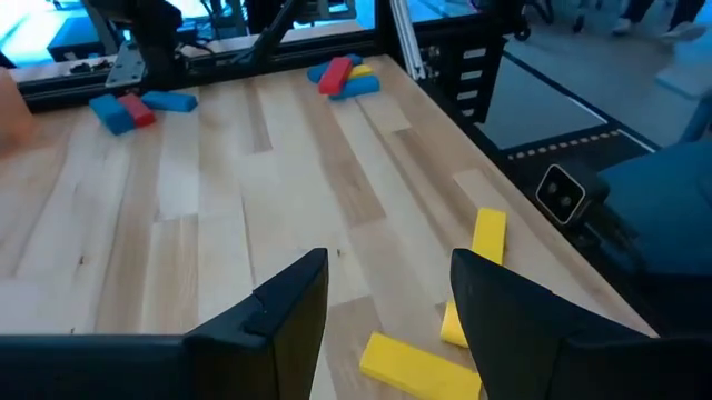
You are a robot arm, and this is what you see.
[INFO] required lateral move for the yellow block seen at (428, 377): Right
[INFO] end effector line-up move for the red block seen at (332, 82): 5.0 centimetres to the left; 4.2 centimetres up
[INFO] Gripper-view vertical move to the yellow block seen at (428, 377): Down
[INFO] the red block seen at (332, 82) forward distance from tips along the gripper's axis: 43.0 centimetres
